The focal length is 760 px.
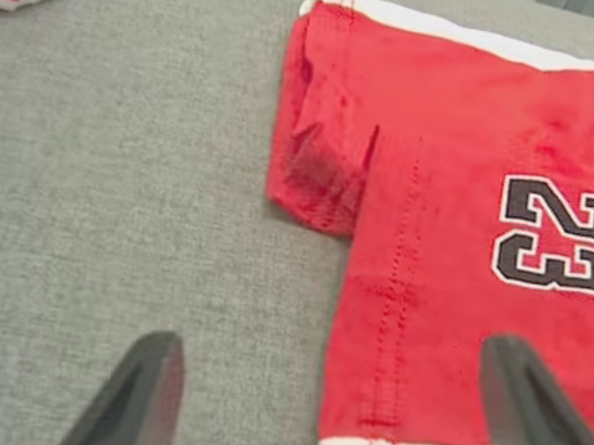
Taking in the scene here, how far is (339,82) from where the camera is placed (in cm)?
26.9

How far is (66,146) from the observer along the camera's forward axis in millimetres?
218

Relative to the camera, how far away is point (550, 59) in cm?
31.8

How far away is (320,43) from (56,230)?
0.435 feet

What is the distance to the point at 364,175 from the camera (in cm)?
20.9

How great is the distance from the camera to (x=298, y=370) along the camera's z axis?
177 millimetres

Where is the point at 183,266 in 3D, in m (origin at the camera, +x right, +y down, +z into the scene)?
(-0.029, 0.011, 0.193)

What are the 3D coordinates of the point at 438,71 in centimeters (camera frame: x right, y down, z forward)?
(5.4, -5.6, 29.3)

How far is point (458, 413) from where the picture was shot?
167mm

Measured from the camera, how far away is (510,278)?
190 millimetres

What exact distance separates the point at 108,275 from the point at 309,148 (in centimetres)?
6.3

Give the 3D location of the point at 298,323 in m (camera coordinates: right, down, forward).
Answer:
(0.001, 0.025, 0.187)

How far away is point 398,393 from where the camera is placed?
16.8 centimetres

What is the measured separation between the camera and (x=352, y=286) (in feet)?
0.608

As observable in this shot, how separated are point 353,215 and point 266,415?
6.7 cm

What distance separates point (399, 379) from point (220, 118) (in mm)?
112

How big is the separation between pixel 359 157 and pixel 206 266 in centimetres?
6.7
